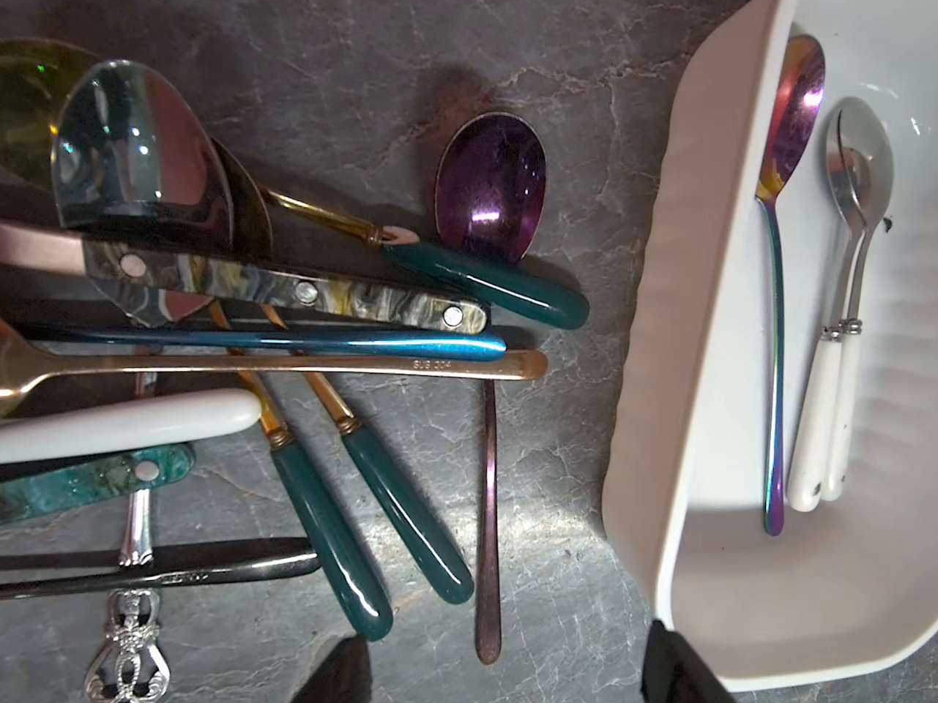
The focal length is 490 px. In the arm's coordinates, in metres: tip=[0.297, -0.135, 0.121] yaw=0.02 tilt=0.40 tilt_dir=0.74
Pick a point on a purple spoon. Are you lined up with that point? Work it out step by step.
Purple spoon: pixel (489, 186)
Where the gripper would land: (427, 459)
Gap right in the image ≈ 0.020 m
Gap up in the image ≈ 0.094 m
Image right, in the arm's axes = (cos(yaw), sin(yaw)) = (cos(0.02), sin(0.02)) = (1.000, 0.020)
Image up, in the arm's axes = (-sin(yaw), cos(yaw)) = (-0.020, 1.000)
Move = gap right × image right + gap up × image up = 0.020 × (1.000, 0.020) + 0.094 × (-0.020, 1.000) = (0.018, 0.094) m
New position = tip + move = (0.297, -0.135) + (0.018, 0.094) = (0.315, -0.041) m
Distance to move = √(0.018² + 0.094²) = 0.096 m
Lined up (within 0.02 m)? 0.096 ≥ 0.02, so no
